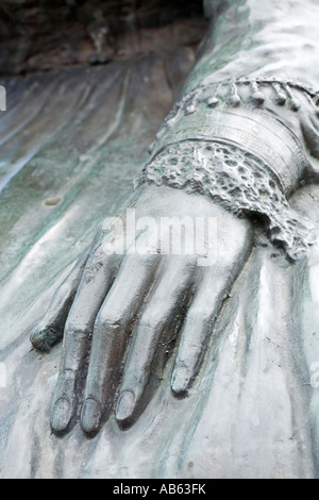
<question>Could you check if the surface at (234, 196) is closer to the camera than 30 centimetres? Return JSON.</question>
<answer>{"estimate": false}</answer>
